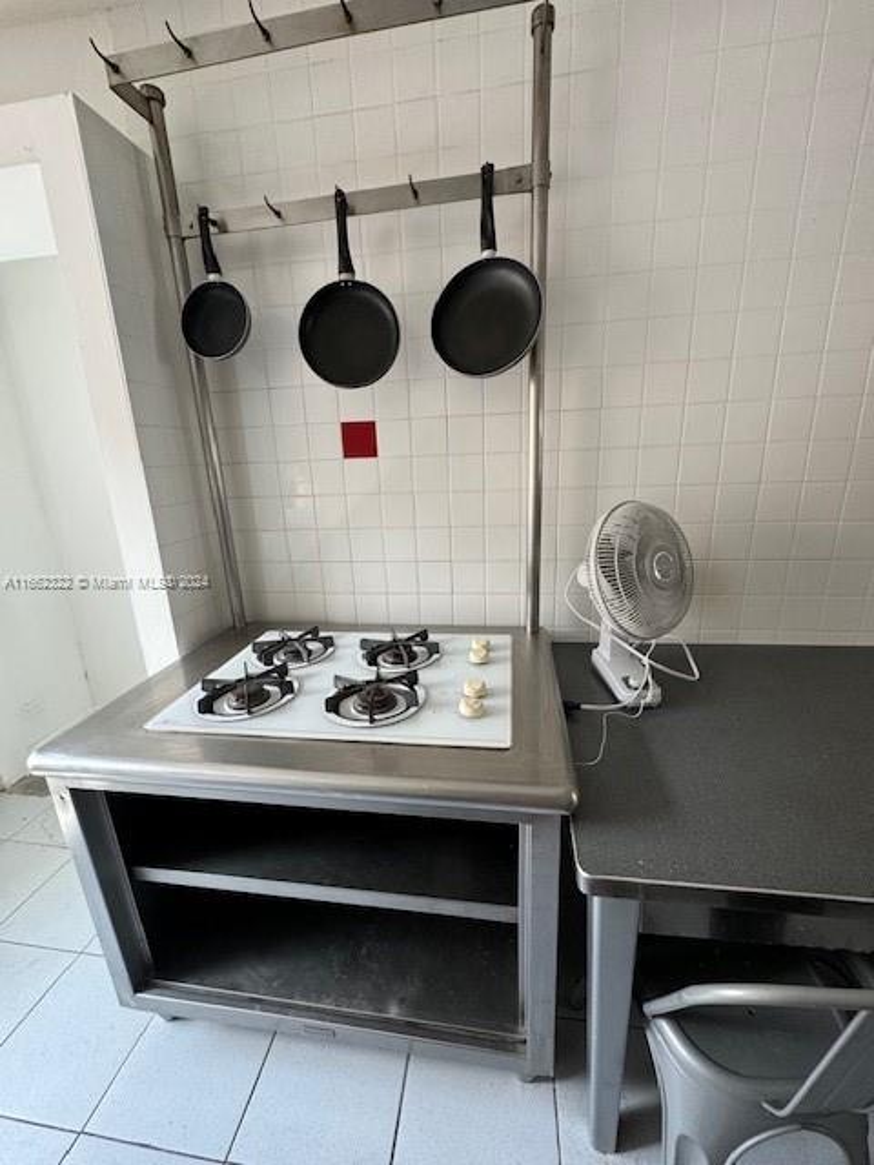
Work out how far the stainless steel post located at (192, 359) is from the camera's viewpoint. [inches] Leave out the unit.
58.9
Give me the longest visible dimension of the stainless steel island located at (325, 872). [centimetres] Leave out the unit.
103.9
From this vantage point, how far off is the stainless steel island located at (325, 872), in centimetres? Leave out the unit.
123.5
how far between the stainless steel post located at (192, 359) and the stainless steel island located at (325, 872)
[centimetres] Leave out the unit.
122.8
